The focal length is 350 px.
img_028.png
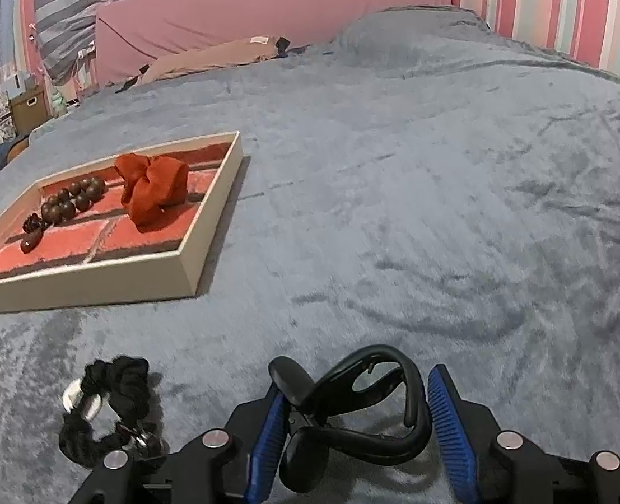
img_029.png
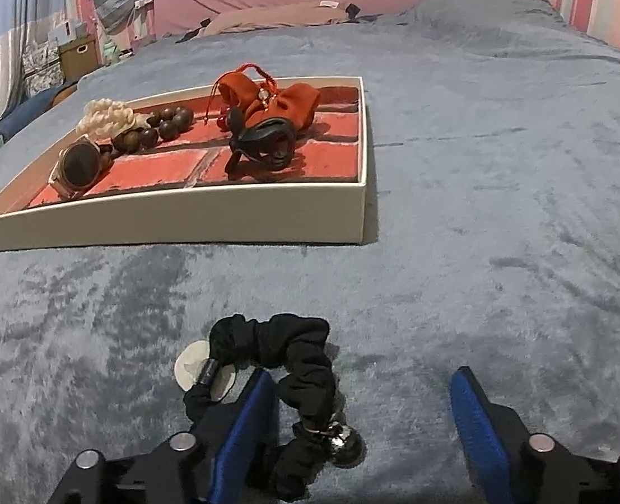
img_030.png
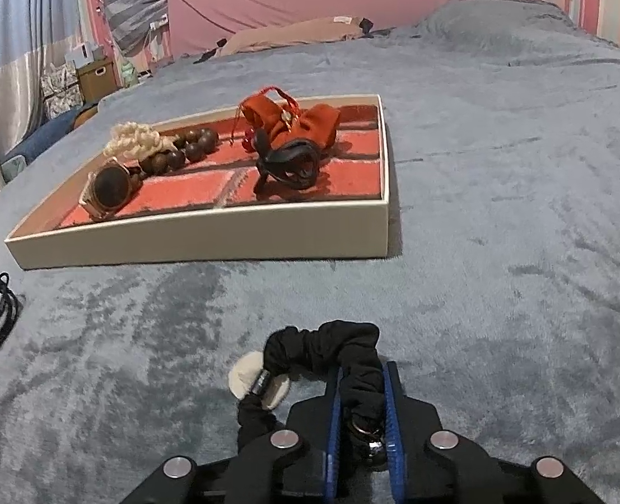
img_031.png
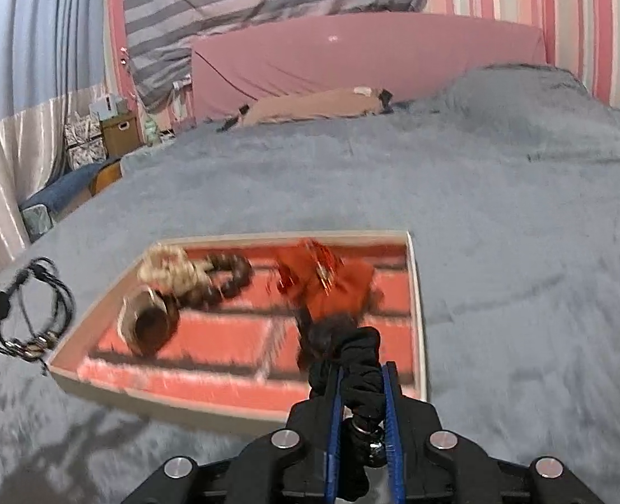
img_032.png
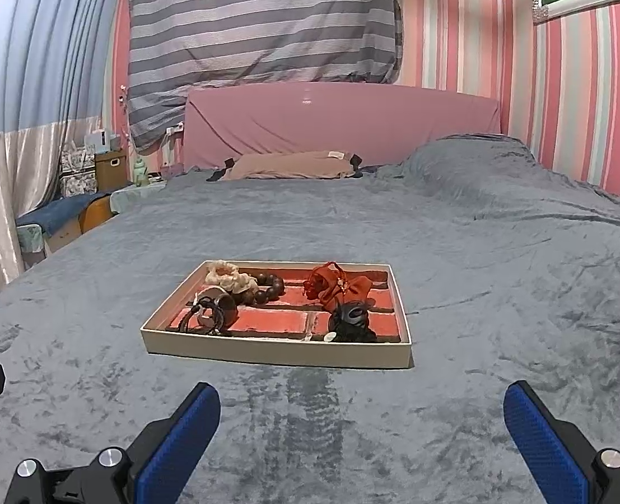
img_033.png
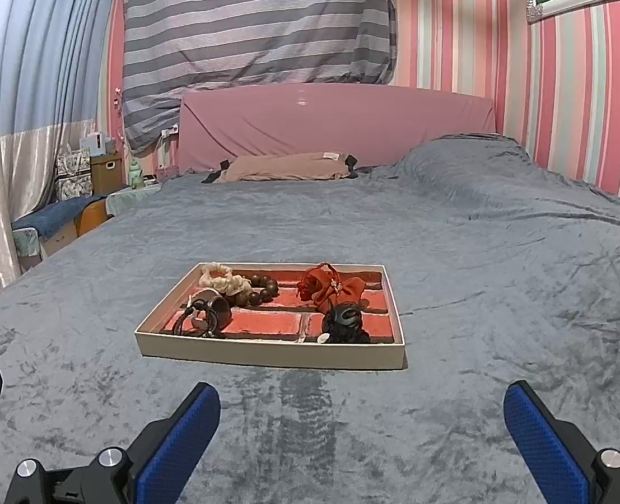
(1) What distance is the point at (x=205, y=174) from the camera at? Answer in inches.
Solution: I'd say 74 inches.
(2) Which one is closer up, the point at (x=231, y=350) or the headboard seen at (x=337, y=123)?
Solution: I'd say the point at (x=231, y=350).
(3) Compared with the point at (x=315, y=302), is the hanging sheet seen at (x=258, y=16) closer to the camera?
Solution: No
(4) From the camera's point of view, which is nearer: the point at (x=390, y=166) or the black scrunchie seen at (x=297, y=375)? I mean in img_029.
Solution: It looks like the black scrunchie seen at (x=297, y=375) is nearer.
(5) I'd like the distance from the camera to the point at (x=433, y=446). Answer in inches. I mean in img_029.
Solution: Somewhere near 4 inches.
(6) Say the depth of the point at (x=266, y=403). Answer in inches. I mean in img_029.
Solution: 4 inches, roughly.
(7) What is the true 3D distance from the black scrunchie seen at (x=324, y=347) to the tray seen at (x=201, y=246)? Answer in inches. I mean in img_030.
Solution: ~4 inches
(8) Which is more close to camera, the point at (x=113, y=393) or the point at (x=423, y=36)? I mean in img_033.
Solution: That would be the point at (x=113, y=393).
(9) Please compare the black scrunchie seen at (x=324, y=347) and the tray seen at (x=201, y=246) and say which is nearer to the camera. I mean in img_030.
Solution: The black scrunchie is in front.
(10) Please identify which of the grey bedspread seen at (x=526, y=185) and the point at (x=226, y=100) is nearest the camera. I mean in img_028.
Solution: Should be the grey bedspread seen at (x=526, y=185).
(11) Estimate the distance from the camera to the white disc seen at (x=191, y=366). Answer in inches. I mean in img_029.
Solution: Somewhere near 5 inches.
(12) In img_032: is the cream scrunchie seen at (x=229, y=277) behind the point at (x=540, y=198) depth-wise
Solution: No
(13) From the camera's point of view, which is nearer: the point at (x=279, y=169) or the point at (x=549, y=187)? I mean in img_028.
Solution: The point at (x=549, y=187) is closer to the camera.
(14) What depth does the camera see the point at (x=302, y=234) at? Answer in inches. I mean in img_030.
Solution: Roughly 7 inches.
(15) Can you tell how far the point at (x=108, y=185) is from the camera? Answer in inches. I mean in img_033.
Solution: Somewhere near 82 inches.
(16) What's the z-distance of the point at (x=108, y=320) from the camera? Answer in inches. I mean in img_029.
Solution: Maybe 6 inches.
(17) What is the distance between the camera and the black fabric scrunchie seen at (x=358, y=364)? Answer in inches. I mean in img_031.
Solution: The camera is 4 inches from the black fabric scrunchie seen at (x=358, y=364).
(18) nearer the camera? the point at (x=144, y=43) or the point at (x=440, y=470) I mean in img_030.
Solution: It's the point at (x=440, y=470).
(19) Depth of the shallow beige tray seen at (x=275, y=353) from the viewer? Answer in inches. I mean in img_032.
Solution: The depth is 15 inches.
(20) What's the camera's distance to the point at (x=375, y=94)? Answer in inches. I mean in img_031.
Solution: The camera is 64 inches from the point at (x=375, y=94).
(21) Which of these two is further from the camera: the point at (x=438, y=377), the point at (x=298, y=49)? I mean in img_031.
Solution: The point at (x=298, y=49) is the more distant one.
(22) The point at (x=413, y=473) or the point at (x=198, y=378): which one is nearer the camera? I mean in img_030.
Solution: the point at (x=413, y=473)
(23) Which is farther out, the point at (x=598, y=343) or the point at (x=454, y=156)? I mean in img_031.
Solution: The point at (x=454, y=156) is deeper.
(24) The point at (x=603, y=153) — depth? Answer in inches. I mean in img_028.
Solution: Roughly 9 inches.
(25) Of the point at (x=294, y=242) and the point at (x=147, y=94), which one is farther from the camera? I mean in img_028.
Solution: the point at (x=147, y=94)
